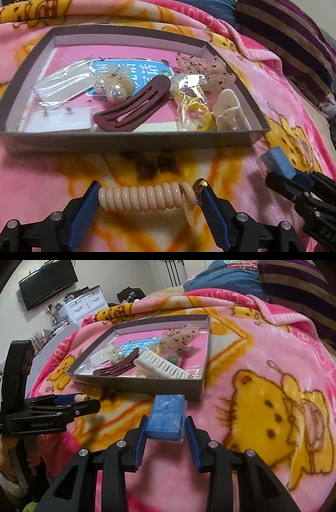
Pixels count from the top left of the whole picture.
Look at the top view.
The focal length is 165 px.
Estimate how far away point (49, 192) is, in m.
0.116
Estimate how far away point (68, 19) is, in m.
0.291
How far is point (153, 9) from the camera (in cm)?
32.4
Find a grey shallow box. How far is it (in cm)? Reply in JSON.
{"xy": [121, 141], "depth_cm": 12.5}
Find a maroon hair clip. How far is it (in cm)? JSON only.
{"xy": [133, 105], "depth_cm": 17.0}
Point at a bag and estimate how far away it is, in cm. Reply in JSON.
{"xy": [195, 111], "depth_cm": 17.9}
